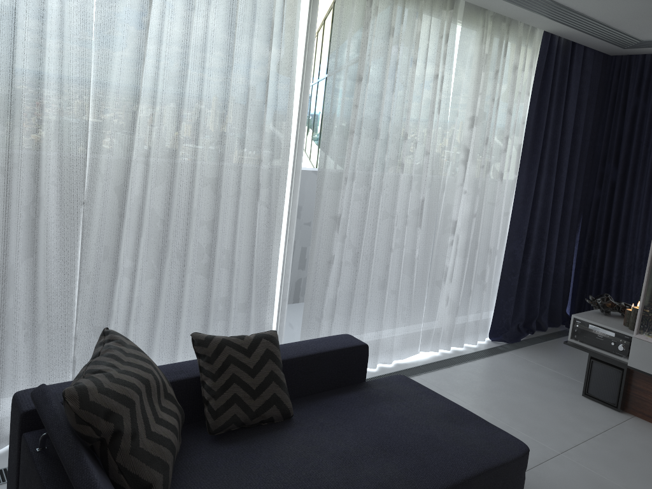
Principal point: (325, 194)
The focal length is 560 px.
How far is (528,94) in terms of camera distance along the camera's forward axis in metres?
4.46

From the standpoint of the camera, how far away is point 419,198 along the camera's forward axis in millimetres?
3863

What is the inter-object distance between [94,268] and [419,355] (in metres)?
2.51

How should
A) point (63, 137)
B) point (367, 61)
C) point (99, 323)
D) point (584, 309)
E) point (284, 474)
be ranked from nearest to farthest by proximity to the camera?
point (284, 474) → point (63, 137) → point (99, 323) → point (367, 61) → point (584, 309)

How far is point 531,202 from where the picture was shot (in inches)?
184

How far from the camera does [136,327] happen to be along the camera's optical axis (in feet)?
9.39

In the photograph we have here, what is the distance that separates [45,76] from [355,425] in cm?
200

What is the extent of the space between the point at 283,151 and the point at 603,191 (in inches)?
134

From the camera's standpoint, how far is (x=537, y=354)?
4.51 m

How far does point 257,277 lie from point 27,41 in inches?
65.8

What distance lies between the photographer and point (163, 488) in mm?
1737

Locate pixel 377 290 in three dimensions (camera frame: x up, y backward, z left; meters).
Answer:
(-0.65, -3.79, -0.35)

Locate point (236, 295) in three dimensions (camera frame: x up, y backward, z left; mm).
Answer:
(-572, -3191, 508)

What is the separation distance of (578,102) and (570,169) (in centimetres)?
59

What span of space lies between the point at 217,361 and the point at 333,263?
126cm

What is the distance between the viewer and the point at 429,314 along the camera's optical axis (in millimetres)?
4166

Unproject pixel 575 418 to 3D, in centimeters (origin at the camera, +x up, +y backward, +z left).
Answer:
(-137, -345, -153)

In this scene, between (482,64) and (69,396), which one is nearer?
(69,396)

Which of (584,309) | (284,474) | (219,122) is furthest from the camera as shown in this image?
(584,309)

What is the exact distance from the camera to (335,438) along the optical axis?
228 centimetres

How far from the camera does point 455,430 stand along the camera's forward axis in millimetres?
2515

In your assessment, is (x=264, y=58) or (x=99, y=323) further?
(x=264, y=58)
